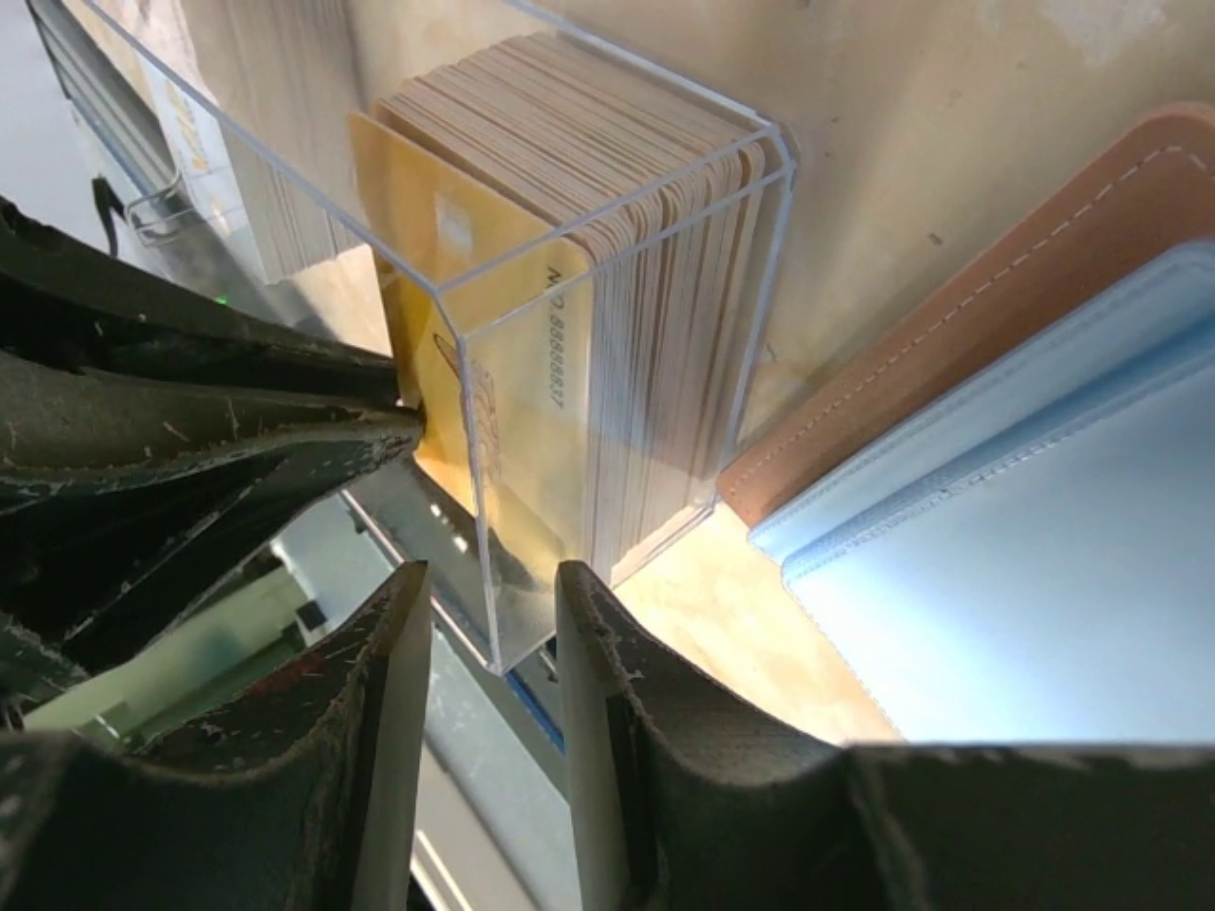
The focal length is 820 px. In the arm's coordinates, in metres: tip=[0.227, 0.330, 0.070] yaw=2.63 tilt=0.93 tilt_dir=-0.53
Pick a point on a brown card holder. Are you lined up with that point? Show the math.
Brown card holder: pixel (1187, 181)
Spot straight below the gripper: (500, 569)
Error right in the image ≈ 0.050 m
Error up in the image ≈ 0.088 m
Image right, in the arm's axes = (cos(yaw), sin(yaw)) = (cos(2.63), sin(2.63)) = (-0.872, 0.490)
Image up, in the arm's axes = (-sin(yaw), cos(yaw)) = (-0.490, -0.872)
Move = error right × image right + error up × image up = 0.050 × (-0.872, 0.490) + 0.088 × (-0.490, -0.872) = (-0.087, -0.052) m
Goal = tip + move = (0.227, 0.330) + (-0.087, -0.052) = (0.140, 0.278) m
Length of the move = √((-0.087)² + (-0.052)²) = 0.101 m
Lined up (within 0.02 m)? 0.101 ≥ 0.02, so no
